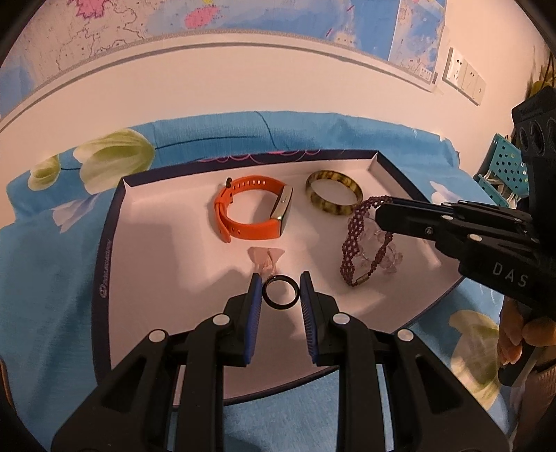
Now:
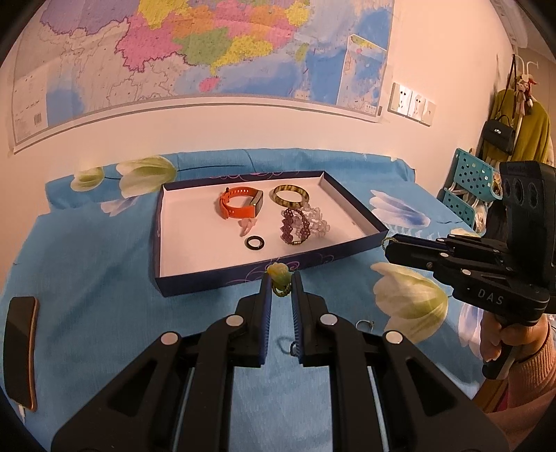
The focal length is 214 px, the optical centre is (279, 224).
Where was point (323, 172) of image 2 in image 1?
[377, 153]
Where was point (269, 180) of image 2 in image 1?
[299, 163]
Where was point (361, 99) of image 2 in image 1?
[417, 59]
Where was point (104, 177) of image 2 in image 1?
[61, 169]
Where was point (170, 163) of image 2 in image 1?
[144, 139]
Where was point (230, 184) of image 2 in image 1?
[235, 170]
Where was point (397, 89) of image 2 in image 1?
[453, 56]
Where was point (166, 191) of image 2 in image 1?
[129, 188]
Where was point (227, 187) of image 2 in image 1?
[228, 176]
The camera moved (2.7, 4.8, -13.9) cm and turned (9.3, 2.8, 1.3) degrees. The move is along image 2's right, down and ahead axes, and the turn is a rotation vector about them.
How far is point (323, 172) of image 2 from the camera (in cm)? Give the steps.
In image 1: (377, 153)
Lens distortion: too large to triangulate
Depth ≈ 40.3 cm
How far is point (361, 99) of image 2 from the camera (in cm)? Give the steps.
In image 1: (417, 59)
Lens distortion: too large to triangulate
Depth ≈ 42.9 cm
